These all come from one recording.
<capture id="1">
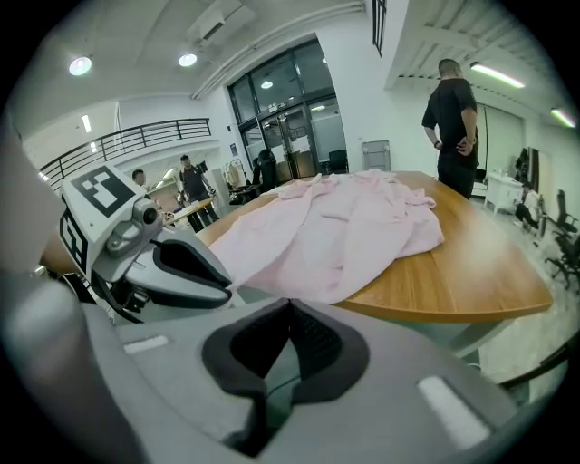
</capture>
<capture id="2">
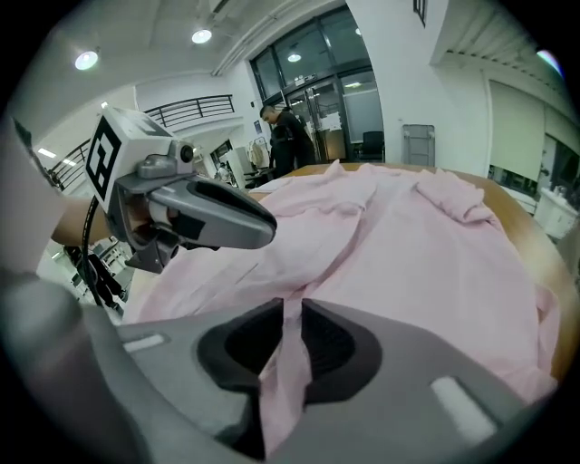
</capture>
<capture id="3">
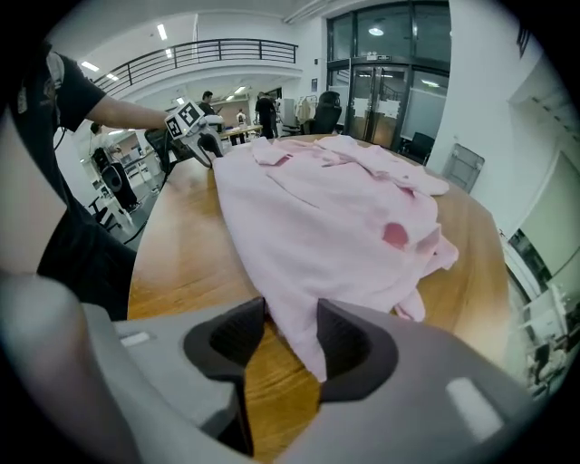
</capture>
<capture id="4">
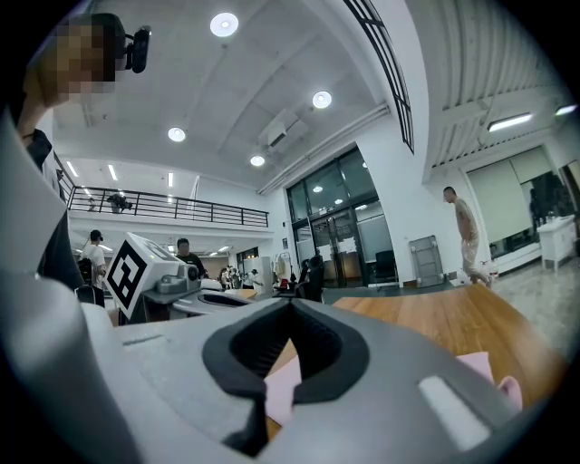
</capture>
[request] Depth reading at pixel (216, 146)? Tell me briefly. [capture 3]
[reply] The depth of pixel (216, 146) is 35.1 cm.
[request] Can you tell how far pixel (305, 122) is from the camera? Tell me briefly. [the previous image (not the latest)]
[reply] The distance from the camera to pixel (305, 122) is 131.8 cm.
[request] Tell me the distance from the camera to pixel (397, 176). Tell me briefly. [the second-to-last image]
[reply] The range from the camera to pixel (397, 176) is 26.0 cm.
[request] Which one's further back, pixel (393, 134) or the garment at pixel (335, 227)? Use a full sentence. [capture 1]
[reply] Of pixel (393, 134) and the garment at pixel (335, 227), the more distant from the viewpoint is pixel (393, 134).
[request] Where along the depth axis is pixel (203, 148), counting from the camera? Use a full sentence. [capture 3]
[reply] The estimated depth of pixel (203, 148) from the camera is 33.7 cm.
